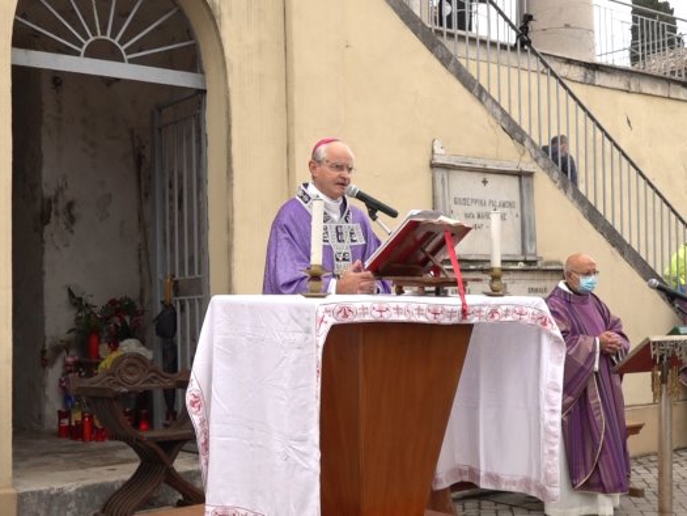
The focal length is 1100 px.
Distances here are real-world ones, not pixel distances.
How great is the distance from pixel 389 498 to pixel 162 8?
269 inches

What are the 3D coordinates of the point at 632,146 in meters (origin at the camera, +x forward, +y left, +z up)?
(14.26, -3.75, 1.45)

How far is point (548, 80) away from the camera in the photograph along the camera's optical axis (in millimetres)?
10822

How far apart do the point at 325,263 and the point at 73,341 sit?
5910mm

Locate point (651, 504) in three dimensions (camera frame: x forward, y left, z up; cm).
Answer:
(853, -239, -192)

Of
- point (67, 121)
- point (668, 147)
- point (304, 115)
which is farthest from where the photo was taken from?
point (668, 147)

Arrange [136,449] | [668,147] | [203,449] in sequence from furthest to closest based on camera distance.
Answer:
[668,147], [136,449], [203,449]

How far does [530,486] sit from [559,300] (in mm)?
3298

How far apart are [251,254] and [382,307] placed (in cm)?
393

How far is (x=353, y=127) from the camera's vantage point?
8.94m

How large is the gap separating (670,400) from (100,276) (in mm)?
6365

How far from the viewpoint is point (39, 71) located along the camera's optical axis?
10816 millimetres

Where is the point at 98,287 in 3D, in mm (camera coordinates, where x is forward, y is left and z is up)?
(11099, 2459, -296)

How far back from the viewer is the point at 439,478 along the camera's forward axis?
5.65 metres

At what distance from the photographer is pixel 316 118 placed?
868 centimetres

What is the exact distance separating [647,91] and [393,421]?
10837 mm

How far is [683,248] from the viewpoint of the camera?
12.0 metres

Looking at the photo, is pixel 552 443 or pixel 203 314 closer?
pixel 552 443

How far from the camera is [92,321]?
34.9 feet

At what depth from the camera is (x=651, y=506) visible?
8482mm

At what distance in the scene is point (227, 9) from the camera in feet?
27.3

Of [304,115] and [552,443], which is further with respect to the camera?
[304,115]
